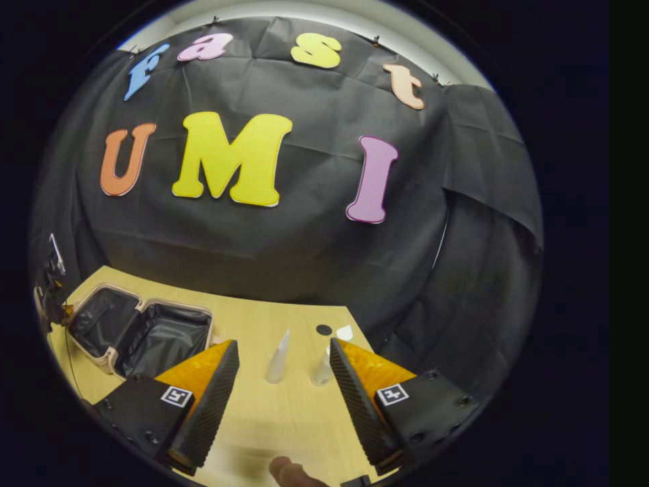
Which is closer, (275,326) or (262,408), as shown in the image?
(262,408)

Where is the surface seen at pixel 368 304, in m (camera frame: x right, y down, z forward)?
(0.198, 0.292, 0.923)

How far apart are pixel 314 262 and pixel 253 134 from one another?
52.2cm

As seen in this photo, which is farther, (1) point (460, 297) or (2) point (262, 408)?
(1) point (460, 297)

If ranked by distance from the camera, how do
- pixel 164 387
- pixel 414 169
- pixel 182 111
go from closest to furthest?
pixel 164 387 < pixel 182 111 < pixel 414 169

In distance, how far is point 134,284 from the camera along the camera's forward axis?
1.873ft

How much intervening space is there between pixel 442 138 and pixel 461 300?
816 mm

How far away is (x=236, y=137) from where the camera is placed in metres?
0.58

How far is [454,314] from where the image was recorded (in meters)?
0.86

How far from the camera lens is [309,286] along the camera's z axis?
2.625 ft

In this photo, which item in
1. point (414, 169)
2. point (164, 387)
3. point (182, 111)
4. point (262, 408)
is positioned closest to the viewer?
point (164, 387)

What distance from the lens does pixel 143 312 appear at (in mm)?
419

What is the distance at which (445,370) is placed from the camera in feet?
2.59

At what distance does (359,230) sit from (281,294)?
38.3 cm

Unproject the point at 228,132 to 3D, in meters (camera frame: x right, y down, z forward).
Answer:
(-0.272, -0.403, 0.571)

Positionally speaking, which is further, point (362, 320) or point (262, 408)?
point (362, 320)

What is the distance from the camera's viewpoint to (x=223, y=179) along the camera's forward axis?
60.5 centimetres

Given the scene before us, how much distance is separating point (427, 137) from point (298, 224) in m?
0.69

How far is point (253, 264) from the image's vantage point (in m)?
0.71

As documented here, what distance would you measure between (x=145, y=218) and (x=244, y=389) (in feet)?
2.17

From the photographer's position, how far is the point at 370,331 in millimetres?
998

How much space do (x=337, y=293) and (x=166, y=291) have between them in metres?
0.64

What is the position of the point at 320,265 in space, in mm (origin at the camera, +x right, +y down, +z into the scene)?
(-14, 86, 782)
